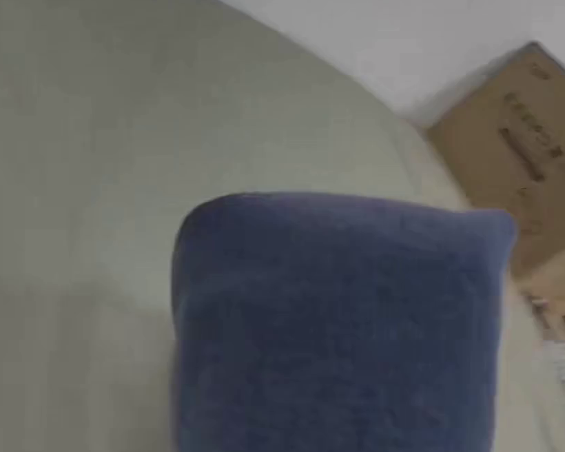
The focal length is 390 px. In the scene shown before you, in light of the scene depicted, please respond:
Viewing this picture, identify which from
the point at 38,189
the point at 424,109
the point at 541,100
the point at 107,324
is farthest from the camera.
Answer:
the point at 424,109

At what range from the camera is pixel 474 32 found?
38.30 inches

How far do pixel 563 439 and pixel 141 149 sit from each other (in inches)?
32.08

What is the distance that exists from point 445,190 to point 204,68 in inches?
25.64

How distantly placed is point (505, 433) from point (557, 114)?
905mm

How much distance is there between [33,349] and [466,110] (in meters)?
1.288

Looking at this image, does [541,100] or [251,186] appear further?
[541,100]

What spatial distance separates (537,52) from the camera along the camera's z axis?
3.275ft

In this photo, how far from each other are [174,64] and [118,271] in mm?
334

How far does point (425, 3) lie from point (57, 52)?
2.925 feet

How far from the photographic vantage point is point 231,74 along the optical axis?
555 millimetres

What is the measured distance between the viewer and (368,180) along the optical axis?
23.48 inches

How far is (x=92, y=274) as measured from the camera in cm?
22.7

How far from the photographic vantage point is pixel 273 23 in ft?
2.949

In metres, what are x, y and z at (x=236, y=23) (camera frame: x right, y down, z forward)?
(-0.097, -0.425, 0.762)

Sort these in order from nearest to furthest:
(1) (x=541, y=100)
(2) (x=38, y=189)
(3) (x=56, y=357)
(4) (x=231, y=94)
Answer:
(3) (x=56, y=357)
(2) (x=38, y=189)
(4) (x=231, y=94)
(1) (x=541, y=100)

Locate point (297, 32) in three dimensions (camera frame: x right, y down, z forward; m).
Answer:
(0.028, -0.491, 0.932)

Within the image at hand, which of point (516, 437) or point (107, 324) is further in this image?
point (516, 437)

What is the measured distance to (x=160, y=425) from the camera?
0.619 ft

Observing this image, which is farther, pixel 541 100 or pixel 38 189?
pixel 541 100

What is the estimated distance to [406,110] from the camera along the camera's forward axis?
1.176 meters

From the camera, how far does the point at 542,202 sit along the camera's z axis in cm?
87.2

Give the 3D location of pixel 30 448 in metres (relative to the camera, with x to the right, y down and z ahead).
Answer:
(-0.126, 0.096, 0.142)
